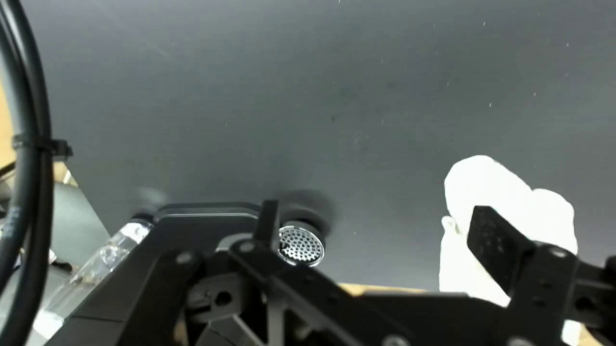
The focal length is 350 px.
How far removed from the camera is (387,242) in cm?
58.2

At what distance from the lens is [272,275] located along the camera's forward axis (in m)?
0.095

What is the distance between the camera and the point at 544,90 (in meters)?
0.397

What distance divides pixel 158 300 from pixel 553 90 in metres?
0.454

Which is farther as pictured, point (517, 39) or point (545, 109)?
point (545, 109)

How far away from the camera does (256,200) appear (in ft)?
1.974

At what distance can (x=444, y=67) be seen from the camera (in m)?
0.409

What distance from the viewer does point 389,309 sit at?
0.090 metres

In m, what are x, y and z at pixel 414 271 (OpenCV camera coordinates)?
(0.179, 0.167, 0.604)

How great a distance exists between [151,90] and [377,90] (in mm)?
330

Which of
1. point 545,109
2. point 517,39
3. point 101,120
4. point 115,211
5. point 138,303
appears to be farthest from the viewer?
point 115,211

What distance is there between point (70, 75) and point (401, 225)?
562 millimetres

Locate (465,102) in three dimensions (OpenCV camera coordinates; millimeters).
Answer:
(187, -87, 425)

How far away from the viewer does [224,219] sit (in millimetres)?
633

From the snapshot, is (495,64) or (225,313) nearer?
(225,313)

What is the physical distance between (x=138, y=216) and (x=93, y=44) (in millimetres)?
334

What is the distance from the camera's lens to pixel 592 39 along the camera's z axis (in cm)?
36.1
